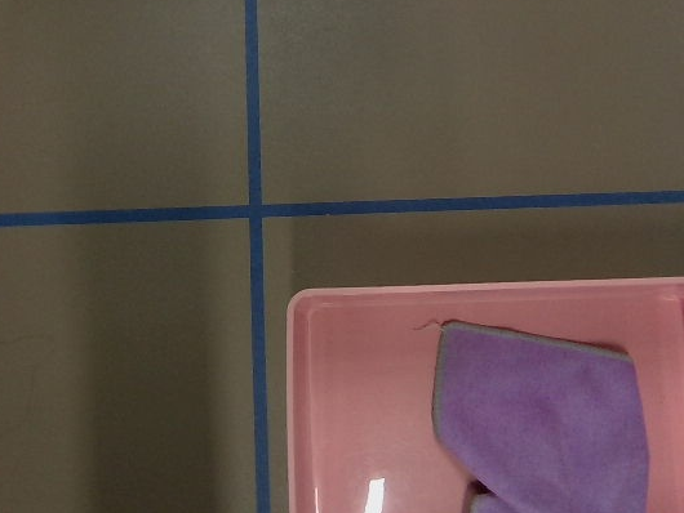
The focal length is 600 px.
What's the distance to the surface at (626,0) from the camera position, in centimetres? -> That's 49.8 centimetres.
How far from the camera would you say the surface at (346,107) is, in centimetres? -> 48.3 centimetres.
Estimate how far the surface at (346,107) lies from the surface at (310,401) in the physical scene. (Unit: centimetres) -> It comes to 23.5 centimetres.
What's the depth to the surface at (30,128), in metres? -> Roughly 0.473 metres.
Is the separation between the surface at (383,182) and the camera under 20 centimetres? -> Nope
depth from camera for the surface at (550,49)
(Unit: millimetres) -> That's 492 millimetres.
